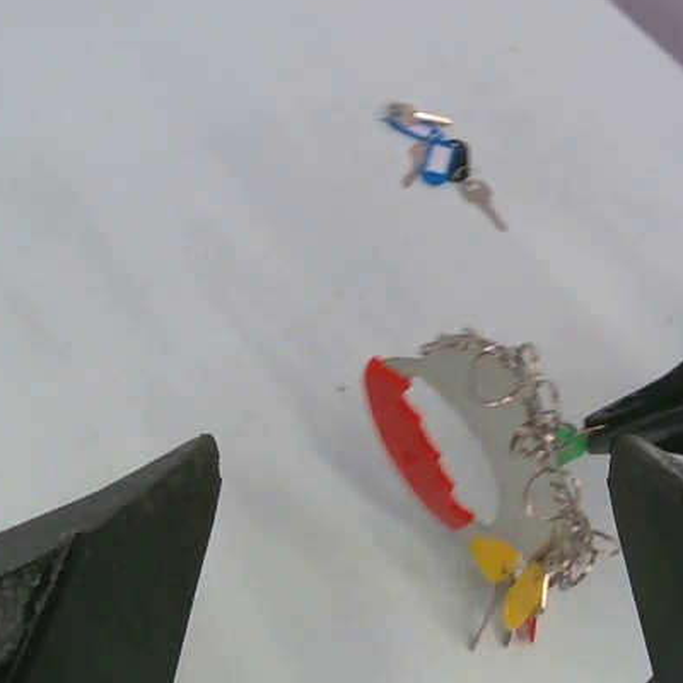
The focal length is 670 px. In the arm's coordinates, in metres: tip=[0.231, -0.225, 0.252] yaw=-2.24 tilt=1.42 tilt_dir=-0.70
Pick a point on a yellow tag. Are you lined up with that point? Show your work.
Yellow tag: at (525, 600)
Spot straight below the gripper: (308, 637)
Offset right in the image ≈ 0.102 m
Offset up in the image ≈ 0.013 m
Image right, in the arm's axes = (cos(yaw), sin(yaw)) = (cos(-2.24), sin(-2.24)) = (-0.620, -0.784)
Image up, in the arm's axes = (-sin(yaw), cos(yaw)) = (0.784, -0.620)
Move = offset right × image right + offset up × image up = 0.102 × (-0.620, -0.784) + 0.013 × (0.784, -0.620) = (-0.053, -0.088) m
Goal = tip + move = (0.231, -0.225) + (-0.053, -0.088) = (0.178, -0.313) m
Length of the move = √((-0.053)² + (-0.088)²) = 0.103 m
Lined up (within 0.02 m)? 0.103 ≥ 0.02, so no
